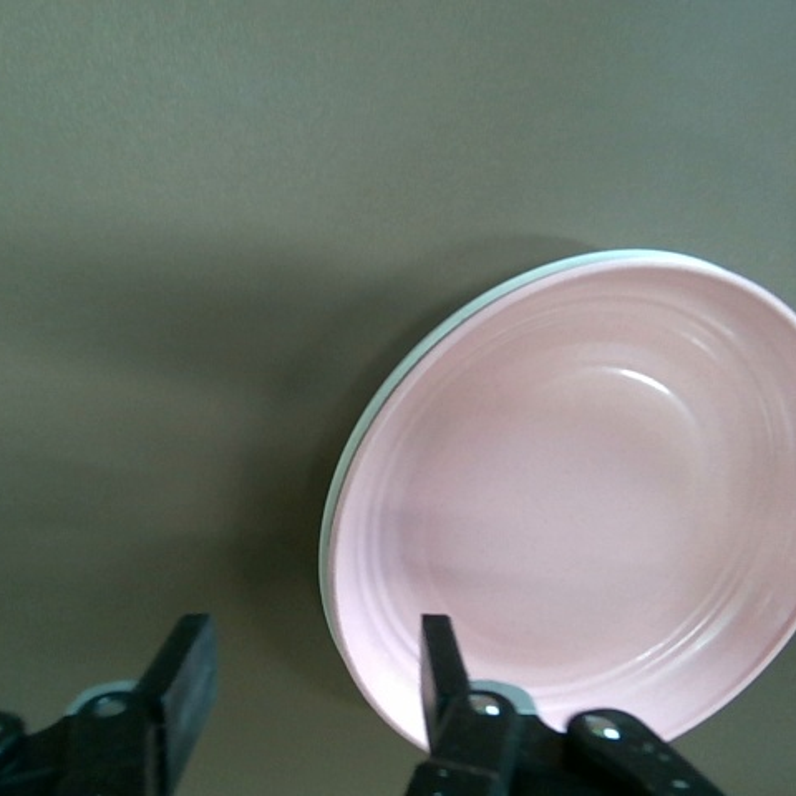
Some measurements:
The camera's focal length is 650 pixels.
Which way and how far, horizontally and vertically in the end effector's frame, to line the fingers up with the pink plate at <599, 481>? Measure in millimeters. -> right 104 millimetres; up 26 millimetres
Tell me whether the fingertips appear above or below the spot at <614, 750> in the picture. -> above
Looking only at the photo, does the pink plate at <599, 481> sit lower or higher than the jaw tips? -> higher
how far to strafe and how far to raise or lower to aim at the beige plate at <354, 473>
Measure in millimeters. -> right 10 millimetres; up 37 millimetres
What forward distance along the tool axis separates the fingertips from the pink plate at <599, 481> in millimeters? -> about 85 millimetres
